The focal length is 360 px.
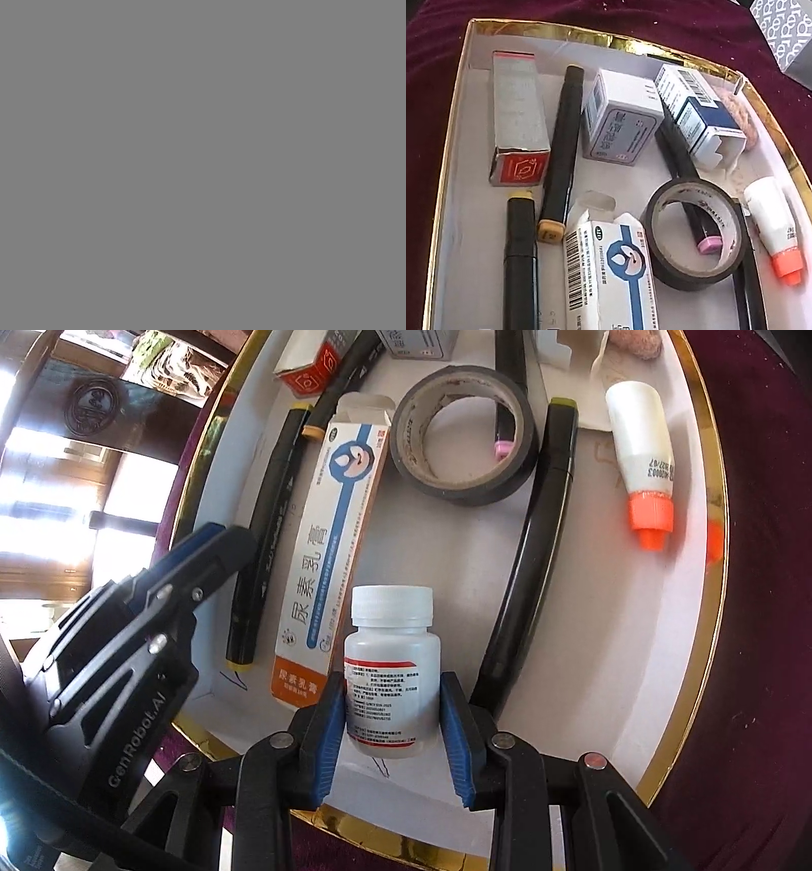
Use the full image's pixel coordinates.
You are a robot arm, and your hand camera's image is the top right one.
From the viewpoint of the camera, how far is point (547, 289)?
0.495 ft

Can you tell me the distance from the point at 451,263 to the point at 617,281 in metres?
0.073

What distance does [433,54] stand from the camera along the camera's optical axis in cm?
22.8

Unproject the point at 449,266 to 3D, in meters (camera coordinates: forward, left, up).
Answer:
(0.140, 0.069, -0.043)

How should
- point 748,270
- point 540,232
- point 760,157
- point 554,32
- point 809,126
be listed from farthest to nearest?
1. point 809,126
2. point 760,157
3. point 554,32
4. point 748,270
5. point 540,232

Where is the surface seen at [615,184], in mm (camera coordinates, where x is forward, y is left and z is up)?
(207, -4, -11)

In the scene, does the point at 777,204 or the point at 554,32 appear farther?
the point at 554,32

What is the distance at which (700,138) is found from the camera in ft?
0.760

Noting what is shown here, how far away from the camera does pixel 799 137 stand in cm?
36.0

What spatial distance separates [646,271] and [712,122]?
119mm

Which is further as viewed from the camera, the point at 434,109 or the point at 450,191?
the point at 434,109

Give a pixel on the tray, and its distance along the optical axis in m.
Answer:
(800, 183), 0.232 m

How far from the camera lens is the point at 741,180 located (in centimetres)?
25.6

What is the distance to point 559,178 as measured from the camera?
18.2 cm

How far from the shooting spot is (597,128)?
197 millimetres

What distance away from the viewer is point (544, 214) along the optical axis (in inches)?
6.55

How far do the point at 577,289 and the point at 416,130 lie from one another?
0.123 metres

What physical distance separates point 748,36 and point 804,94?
0.383ft
